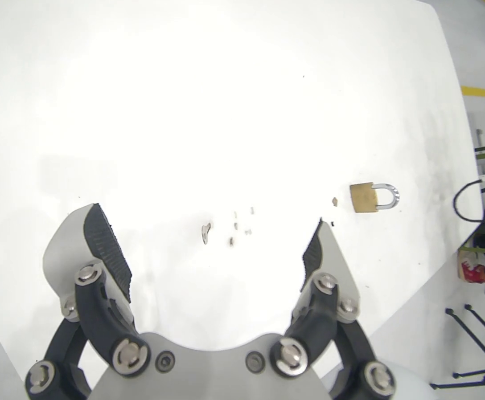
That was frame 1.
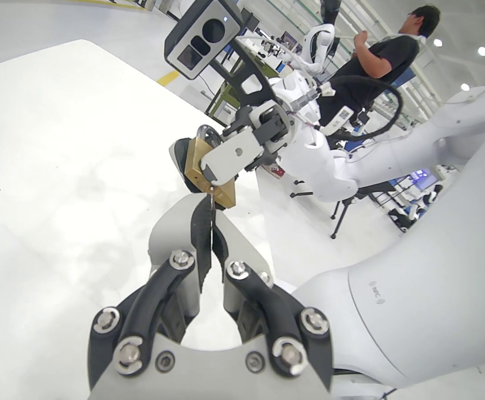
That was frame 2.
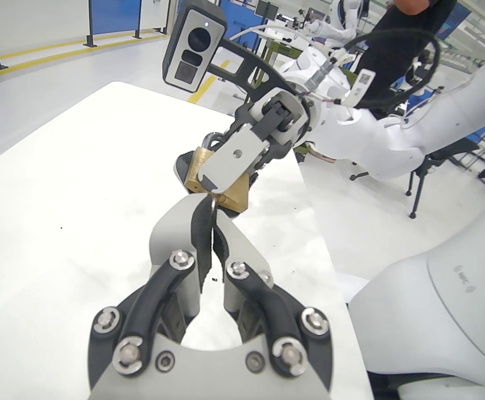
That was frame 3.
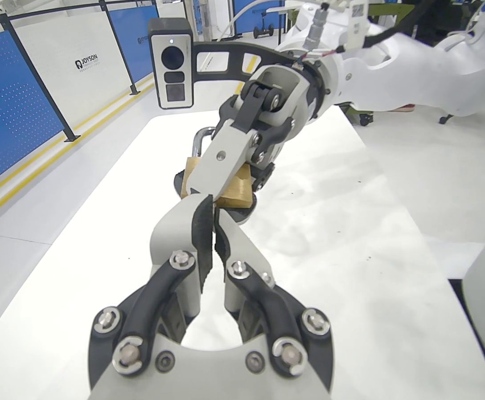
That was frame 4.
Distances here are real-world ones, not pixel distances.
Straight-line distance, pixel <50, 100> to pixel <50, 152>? 51.7 cm
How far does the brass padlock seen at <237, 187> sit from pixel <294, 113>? 8.1 cm
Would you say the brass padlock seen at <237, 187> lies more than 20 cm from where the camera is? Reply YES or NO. NO
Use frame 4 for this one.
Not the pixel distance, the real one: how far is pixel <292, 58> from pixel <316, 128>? 40.1 cm
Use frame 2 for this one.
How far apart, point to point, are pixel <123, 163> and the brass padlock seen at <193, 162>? 27.4 cm
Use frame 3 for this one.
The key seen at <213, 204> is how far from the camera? 12.6 cm
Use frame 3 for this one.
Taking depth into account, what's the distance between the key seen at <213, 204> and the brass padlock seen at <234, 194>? 1.9 cm
